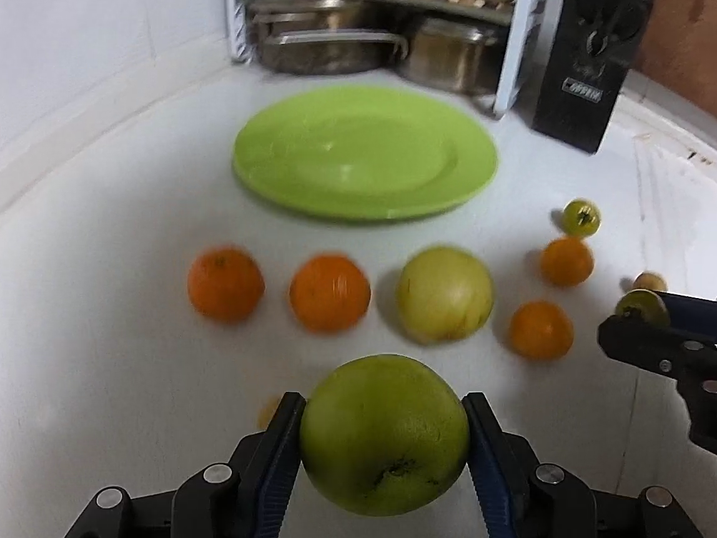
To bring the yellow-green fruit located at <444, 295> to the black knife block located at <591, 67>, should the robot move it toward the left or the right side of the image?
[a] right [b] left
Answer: a
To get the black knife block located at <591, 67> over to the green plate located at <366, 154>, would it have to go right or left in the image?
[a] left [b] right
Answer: a
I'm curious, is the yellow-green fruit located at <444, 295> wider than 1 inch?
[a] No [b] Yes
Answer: b
